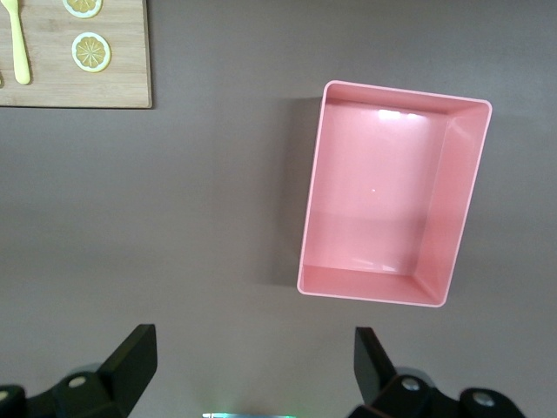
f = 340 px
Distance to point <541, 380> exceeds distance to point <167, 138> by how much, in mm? 102
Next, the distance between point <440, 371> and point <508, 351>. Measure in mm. 137
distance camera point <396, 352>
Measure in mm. 659
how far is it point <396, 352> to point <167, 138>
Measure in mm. 588
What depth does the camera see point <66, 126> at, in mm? 565
